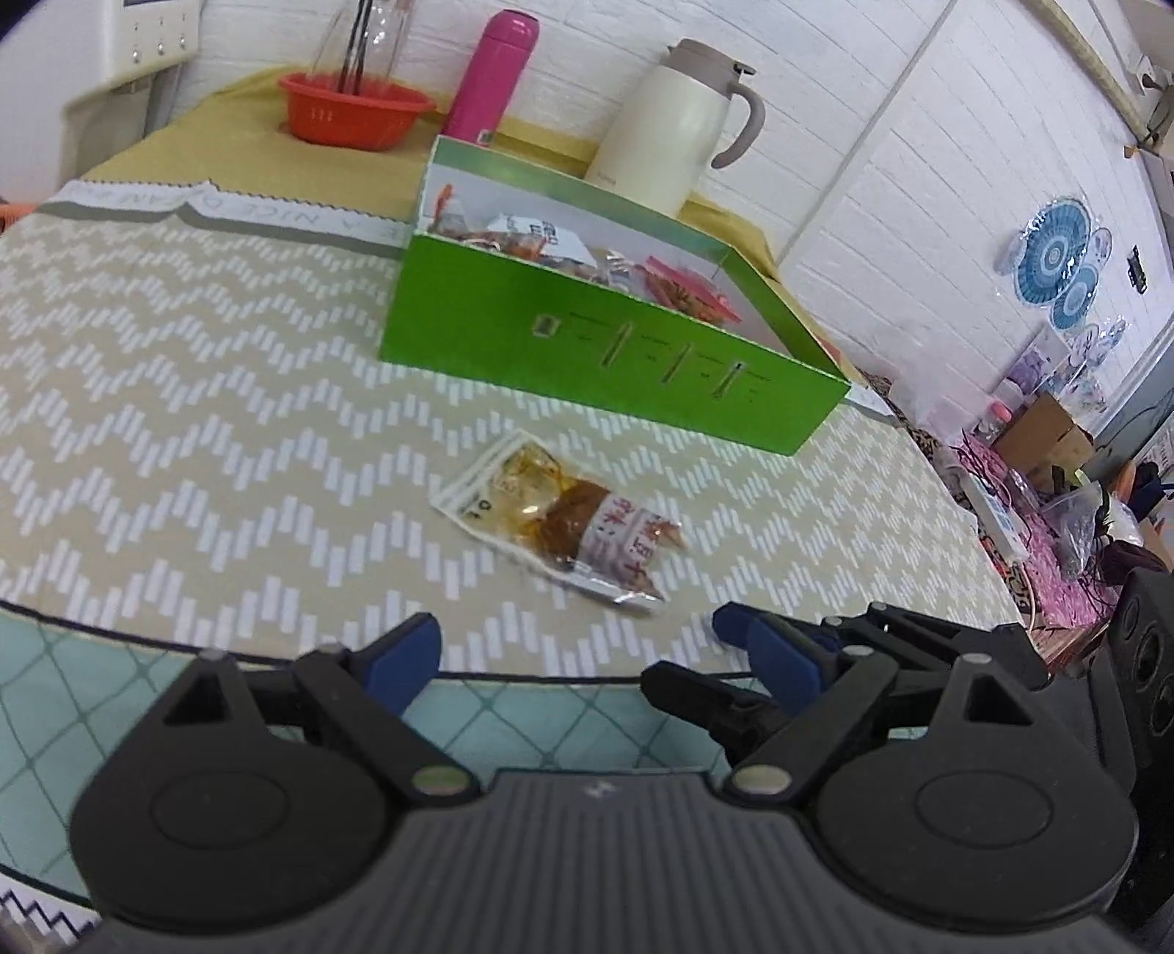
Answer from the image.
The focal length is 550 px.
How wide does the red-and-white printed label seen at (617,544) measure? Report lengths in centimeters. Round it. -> 3cm
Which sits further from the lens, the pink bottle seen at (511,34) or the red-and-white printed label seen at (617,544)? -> The pink bottle
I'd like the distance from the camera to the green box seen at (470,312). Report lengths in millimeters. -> 234mm
